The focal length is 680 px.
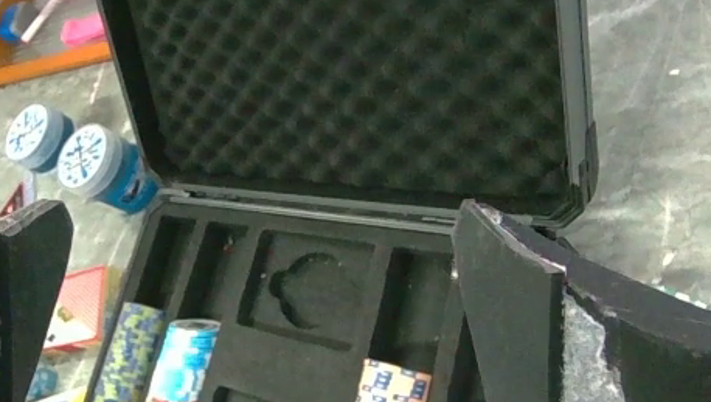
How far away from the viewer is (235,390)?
43.9cm

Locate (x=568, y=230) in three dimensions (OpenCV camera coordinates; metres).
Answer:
(0.128, 0.017, 0.426)

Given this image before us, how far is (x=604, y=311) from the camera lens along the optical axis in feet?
0.28

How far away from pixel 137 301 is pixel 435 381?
0.815 ft

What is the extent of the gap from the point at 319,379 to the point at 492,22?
0.23 meters

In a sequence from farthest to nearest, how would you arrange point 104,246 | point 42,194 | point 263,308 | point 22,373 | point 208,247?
point 42,194, point 104,246, point 208,247, point 263,308, point 22,373

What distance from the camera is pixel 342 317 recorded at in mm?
438

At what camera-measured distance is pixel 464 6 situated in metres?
0.36

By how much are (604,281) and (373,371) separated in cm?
29.4

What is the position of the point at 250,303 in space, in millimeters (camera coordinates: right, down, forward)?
(-73, 69, 466)

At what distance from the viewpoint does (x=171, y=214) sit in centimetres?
52.0

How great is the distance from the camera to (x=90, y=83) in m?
0.72

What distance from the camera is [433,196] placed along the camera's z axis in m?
0.42

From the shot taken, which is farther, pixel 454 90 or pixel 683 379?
pixel 454 90

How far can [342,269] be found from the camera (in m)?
0.46

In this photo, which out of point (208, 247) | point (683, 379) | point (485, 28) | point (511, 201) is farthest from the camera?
point (208, 247)

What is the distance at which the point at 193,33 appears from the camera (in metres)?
0.47

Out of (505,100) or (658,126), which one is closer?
(505,100)

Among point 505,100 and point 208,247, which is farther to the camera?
point 208,247

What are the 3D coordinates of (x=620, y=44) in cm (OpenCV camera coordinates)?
(17.1, -10.3, 44.8)

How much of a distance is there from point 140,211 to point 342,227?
0.26 m

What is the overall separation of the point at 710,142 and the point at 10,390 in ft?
1.30

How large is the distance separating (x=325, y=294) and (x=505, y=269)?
1.134ft
